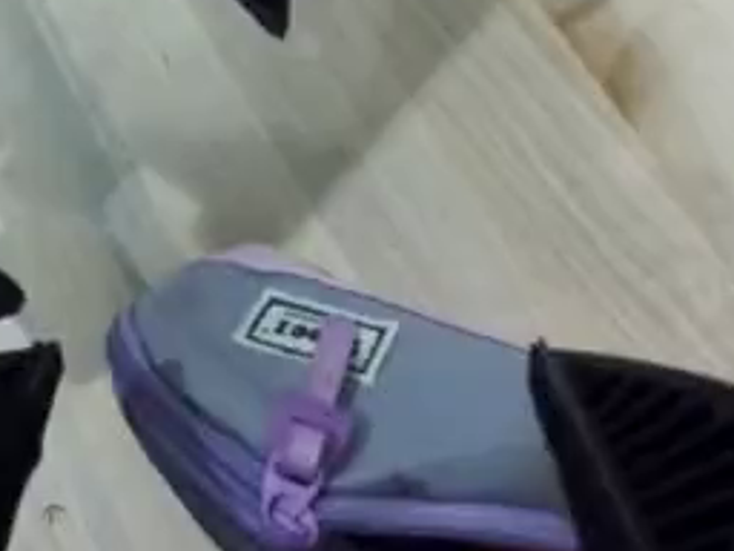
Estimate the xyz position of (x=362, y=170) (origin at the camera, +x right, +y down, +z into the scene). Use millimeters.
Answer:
(-2, -33, 331)

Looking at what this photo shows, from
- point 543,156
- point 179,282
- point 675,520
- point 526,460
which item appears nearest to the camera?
point 675,520

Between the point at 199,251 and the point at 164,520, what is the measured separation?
0.089 metres

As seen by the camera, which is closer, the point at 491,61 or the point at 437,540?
the point at 437,540

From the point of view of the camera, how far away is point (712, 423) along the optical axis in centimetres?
15.1

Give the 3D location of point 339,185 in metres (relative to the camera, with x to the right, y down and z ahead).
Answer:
(-0.009, -0.029, 0.332)

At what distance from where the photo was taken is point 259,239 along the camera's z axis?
338 mm

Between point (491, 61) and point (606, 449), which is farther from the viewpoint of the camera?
point (491, 61)

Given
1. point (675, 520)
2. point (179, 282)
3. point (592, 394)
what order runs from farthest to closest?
1. point (179, 282)
2. point (592, 394)
3. point (675, 520)

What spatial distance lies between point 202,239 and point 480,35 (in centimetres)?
11.0

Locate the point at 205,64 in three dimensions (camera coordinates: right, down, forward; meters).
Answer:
(-0.055, -0.071, 0.351)

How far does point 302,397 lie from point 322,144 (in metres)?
0.112

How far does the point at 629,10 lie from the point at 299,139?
0.350ft

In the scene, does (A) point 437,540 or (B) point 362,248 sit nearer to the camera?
(A) point 437,540

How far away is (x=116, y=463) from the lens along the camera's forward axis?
0.343m

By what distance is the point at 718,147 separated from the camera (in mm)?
301

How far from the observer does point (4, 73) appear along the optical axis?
0.375 metres

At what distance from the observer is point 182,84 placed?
0.353 metres

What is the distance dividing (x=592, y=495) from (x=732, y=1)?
0.204 metres

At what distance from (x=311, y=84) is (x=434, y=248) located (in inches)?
2.70

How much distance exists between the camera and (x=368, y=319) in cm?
27.7

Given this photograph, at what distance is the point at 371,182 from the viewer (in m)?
0.329

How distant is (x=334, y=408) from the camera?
9.68 inches
